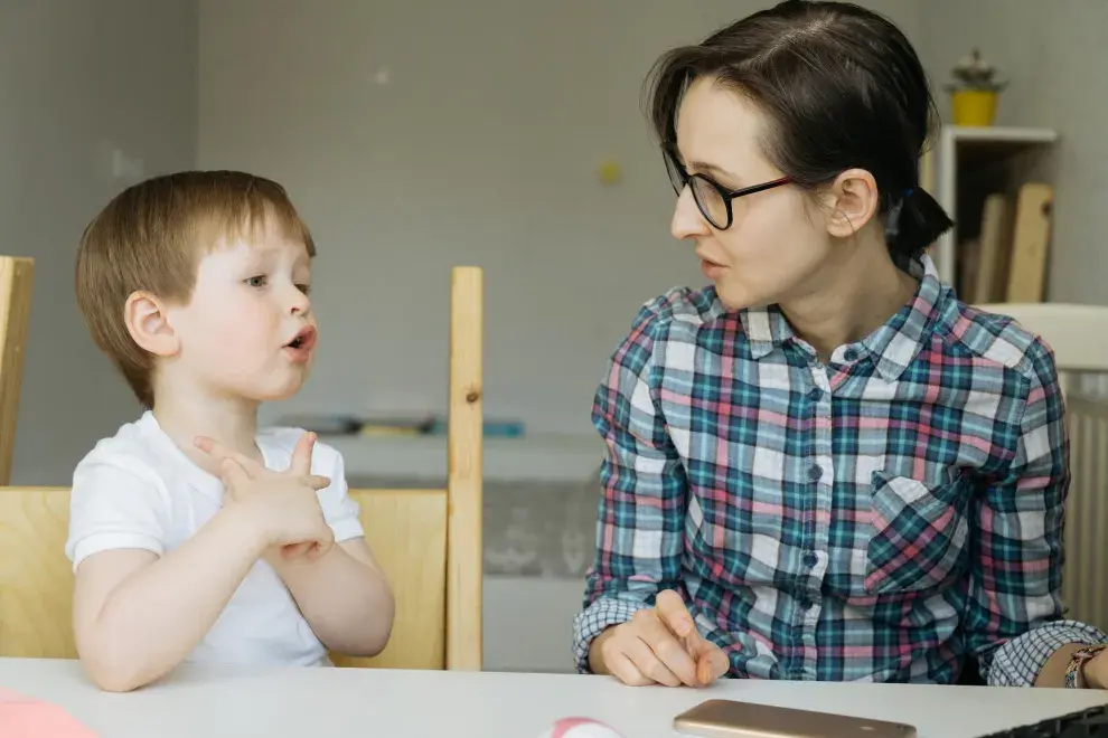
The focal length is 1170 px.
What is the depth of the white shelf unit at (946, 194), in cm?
249.4
